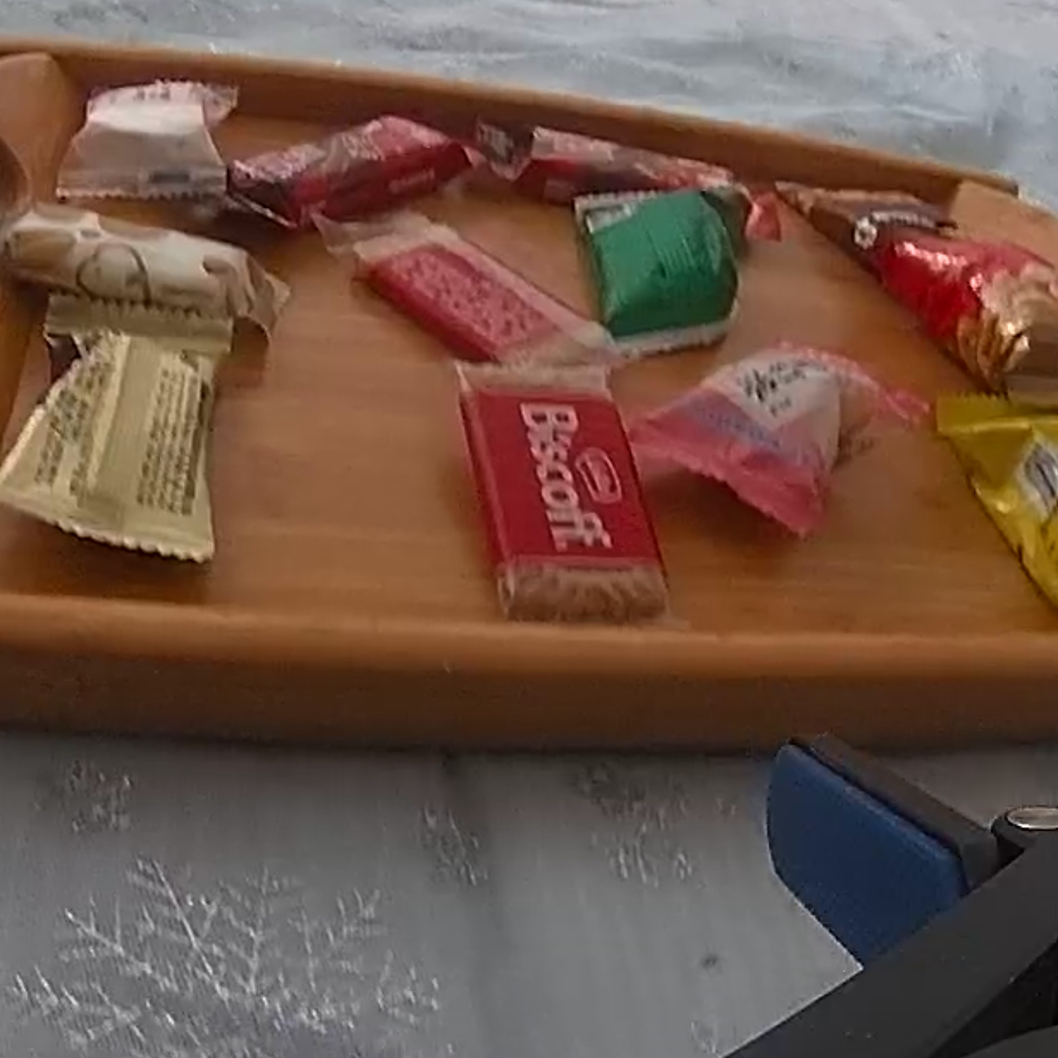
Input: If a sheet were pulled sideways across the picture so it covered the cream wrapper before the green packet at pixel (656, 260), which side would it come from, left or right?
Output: Left
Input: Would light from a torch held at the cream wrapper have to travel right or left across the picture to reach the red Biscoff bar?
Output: Right
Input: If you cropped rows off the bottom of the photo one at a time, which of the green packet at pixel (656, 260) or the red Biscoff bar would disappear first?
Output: The red Biscoff bar
